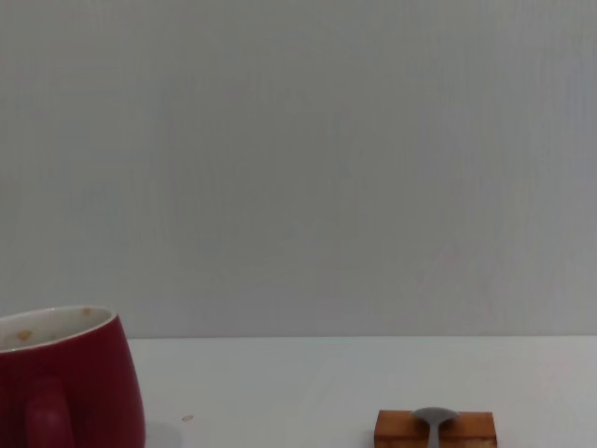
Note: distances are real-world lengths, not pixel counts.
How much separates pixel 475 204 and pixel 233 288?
0.725ft

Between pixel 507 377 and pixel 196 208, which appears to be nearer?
pixel 507 377

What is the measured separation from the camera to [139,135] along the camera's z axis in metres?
0.504

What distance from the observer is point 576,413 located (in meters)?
0.322

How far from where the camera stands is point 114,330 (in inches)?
10.13

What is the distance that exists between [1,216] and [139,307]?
165 millimetres

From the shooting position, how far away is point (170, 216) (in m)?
0.512

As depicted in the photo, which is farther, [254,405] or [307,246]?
[307,246]

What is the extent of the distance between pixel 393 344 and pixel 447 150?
162mm

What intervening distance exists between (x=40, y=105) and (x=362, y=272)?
330 mm

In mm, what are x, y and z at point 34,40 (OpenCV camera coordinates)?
(-242, -166, 511)

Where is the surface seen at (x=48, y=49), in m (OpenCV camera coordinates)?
(-0.228, -0.158, 0.510)

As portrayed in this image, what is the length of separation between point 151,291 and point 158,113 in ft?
0.540

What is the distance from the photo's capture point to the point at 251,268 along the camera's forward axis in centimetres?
50.2

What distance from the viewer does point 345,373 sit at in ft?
1.335

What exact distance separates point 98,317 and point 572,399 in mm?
274

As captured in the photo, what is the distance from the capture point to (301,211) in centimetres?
48.2

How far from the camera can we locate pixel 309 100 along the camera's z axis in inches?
18.23

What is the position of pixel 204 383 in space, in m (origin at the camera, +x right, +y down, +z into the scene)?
(-0.072, 0.114, 0.411)

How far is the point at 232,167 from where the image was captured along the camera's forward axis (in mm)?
489
